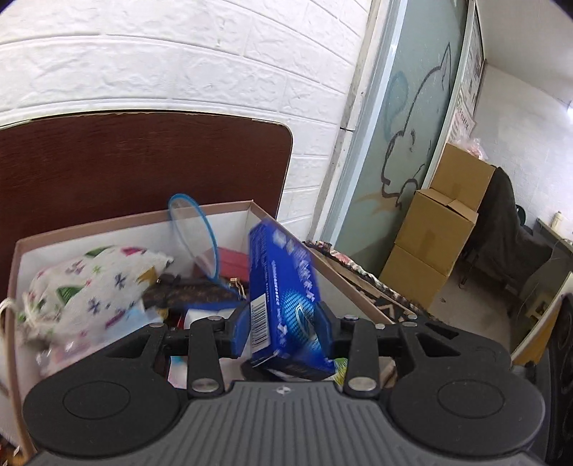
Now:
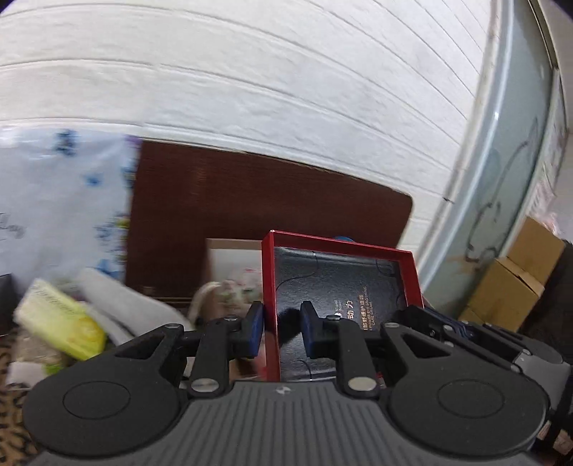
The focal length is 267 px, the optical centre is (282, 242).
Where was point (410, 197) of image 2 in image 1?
[286, 127]
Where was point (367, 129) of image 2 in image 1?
[210, 52]
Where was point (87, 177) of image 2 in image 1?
out of view
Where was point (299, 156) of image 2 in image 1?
[114, 104]
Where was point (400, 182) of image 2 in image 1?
[271, 113]
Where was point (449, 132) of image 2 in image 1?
[336, 49]
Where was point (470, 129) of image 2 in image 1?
[365, 47]
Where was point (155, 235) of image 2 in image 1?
out of view
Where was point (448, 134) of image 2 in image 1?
[334, 52]
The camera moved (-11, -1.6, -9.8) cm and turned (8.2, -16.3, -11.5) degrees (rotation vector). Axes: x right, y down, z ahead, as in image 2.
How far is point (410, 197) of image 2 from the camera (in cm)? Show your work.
In image 1: (286, 127)
Lens distortion: too large to triangulate
Estimated depth ≈ 47.6 cm
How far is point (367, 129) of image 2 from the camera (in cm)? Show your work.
In image 1: (210, 52)
Lens distortion: too large to triangulate
Estimated depth ≈ 41.3 cm
